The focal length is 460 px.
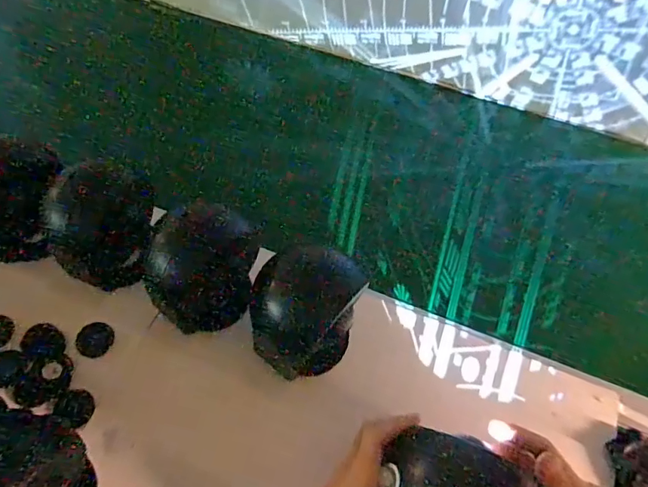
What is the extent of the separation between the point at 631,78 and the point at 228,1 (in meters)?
0.625

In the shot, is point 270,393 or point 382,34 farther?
point 382,34

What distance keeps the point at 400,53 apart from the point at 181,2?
0.401m

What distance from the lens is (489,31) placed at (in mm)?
672

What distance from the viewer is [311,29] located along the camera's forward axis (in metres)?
0.761

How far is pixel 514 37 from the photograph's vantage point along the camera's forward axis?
668 mm

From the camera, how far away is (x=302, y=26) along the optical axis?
76.2 cm

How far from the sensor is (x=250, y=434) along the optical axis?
1.714ft

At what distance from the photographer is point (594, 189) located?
82.2 centimetres

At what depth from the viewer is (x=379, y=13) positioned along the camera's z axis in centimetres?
70.7

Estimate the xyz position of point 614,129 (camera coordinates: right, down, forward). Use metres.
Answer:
(0.440, -0.174, 0.733)

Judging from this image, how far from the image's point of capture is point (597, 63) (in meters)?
0.659

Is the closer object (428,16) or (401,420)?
(401,420)

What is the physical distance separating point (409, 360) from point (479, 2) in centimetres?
49.3

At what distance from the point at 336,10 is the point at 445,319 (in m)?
0.506

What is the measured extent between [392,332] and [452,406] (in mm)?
96

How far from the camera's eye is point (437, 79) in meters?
0.759

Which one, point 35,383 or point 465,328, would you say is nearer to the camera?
point 35,383

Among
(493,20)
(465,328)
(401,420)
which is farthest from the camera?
(493,20)

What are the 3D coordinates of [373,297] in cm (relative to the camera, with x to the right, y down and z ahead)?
(5.4, 6.2, 53.4)

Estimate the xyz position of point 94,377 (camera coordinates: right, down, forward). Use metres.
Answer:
(-0.238, 0.138, 0.459)

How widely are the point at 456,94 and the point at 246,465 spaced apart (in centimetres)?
64.9

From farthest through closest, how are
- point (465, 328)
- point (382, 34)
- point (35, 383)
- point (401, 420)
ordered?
1. point (382, 34)
2. point (465, 328)
3. point (35, 383)
4. point (401, 420)
